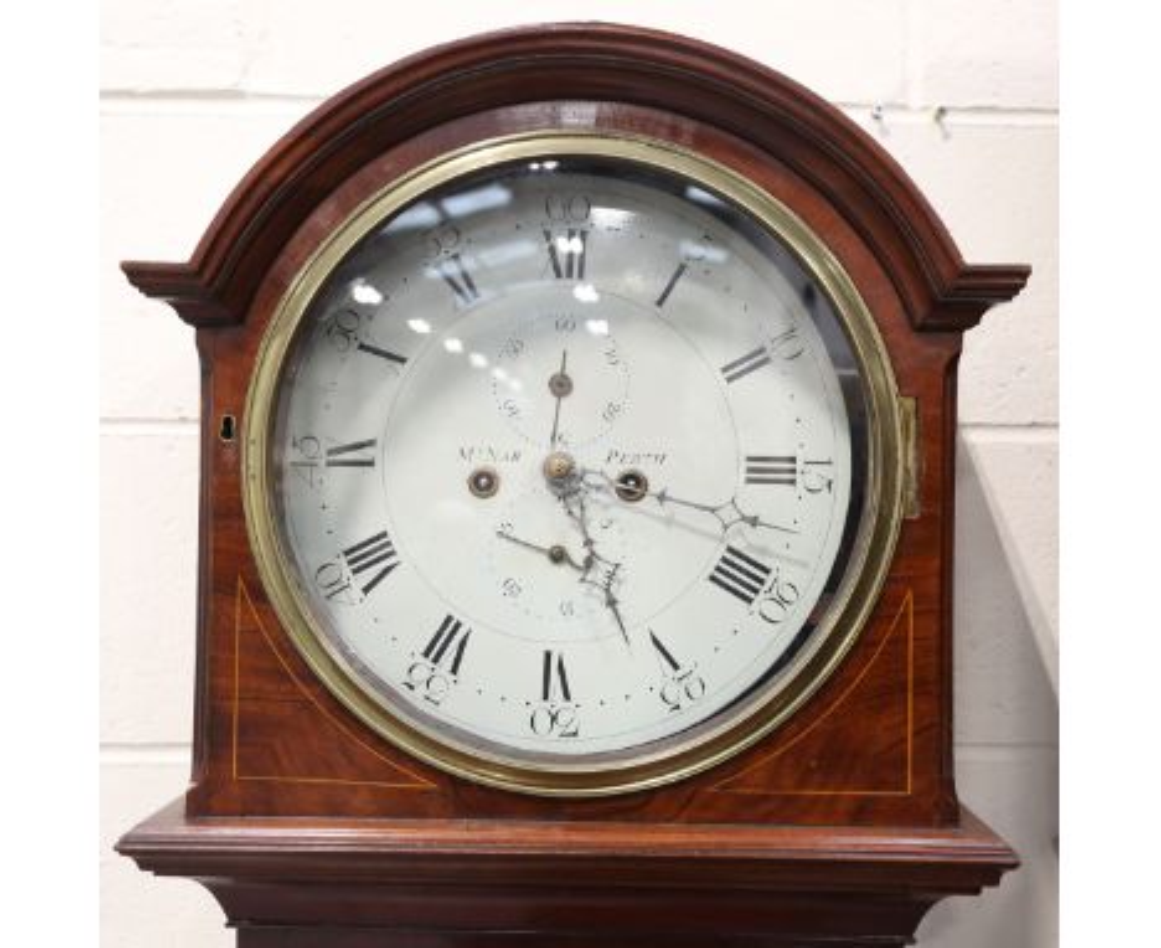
Input: depth from camera for the point at (542,140)
Output: 1.26 m
Input: camera to the brass bezel at pixel (742,713) distance pls
Output: 1.24 m
Input: I want to know how far the minute hand at pixel (700,507) is from the camera.
Output: 1.26 m
Input: Is the convex glass over dial at pixel (569,465) less than 2 m away from where the picture was taken? Yes or no?
Output: yes
Input: Say the depth of the arched top of case at pixel (584,75).
Output: 1.26 m
Input: How far does the point at (824,755) lie from the point of view of this shot?
Output: 1.24 m
Input: depth from camera for the point at (795,152)
Output: 1.26 m
Input: What distance separates the point at (539,281) from the camera?
Output: 1.27 m
